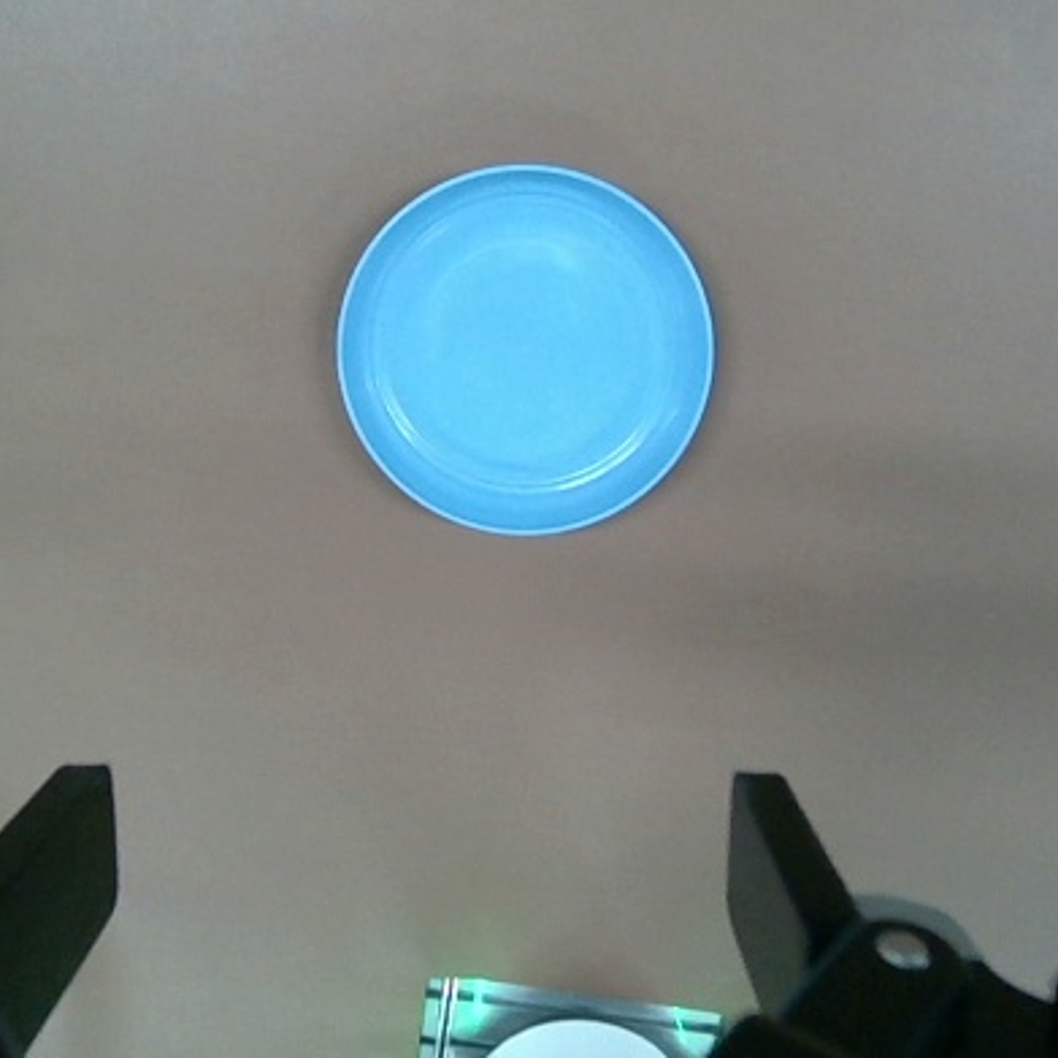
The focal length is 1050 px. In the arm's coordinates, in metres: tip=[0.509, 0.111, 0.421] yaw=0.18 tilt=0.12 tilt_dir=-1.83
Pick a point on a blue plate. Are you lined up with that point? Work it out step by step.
Blue plate: at (529, 315)
Going straight down, the gripper lands at: (512, 350)
Offset right in the image ≈ 0.010 m
Offset up in the image ≈ 0.020 m
Image right, in the arm's axes = (cos(yaw), sin(yaw)) = (cos(0.18), sin(0.18)) = (0.984, 0.179)
Image up, in the arm's axes = (-sin(yaw), cos(yaw)) = (-0.179, 0.984)
Move = offset right × image right + offset up × image up = 0.010 × (0.984, 0.179) + 0.020 × (-0.179, 0.984) = (0.006, 0.021) m
Goal = tip + move = (0.509, 0.111) + (0.006, 0.021) = (0.515, 0.132) m
Distance to move = √(0.006² + 0.021²) = 0.022 m
Lined up (within 0.02 m)? 0.022 ≥ 0.02, so no
